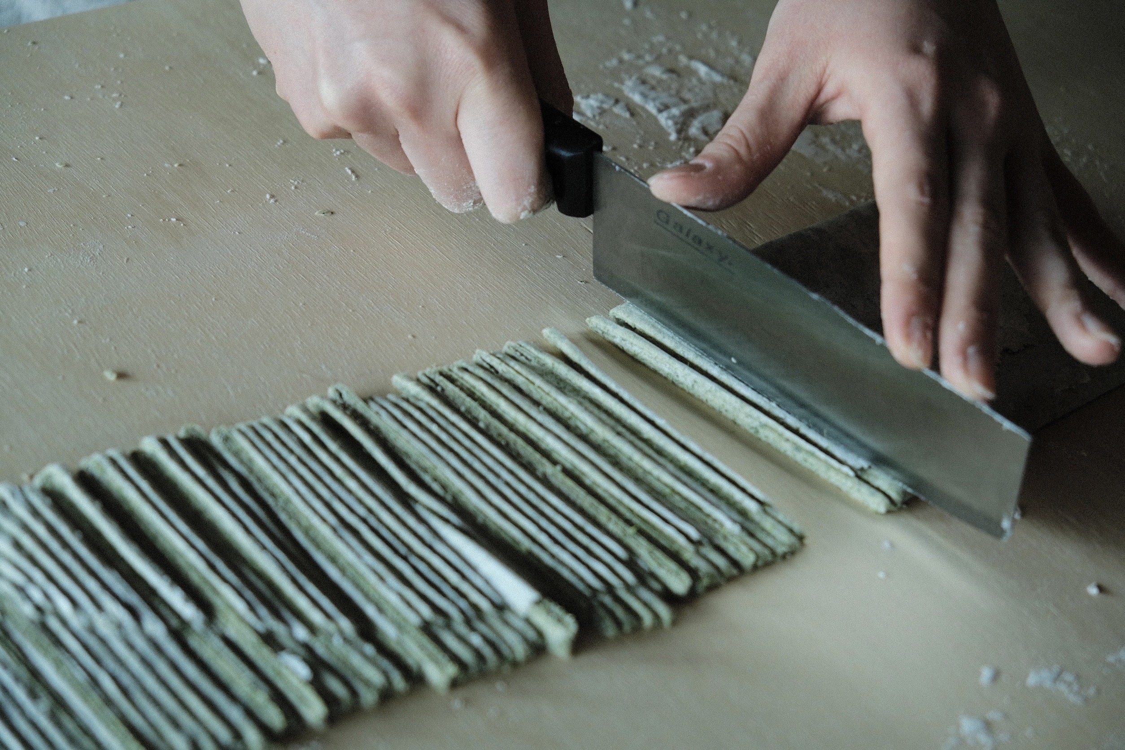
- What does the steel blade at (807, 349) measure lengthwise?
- 165 mm.
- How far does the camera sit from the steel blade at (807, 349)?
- 505 mm.
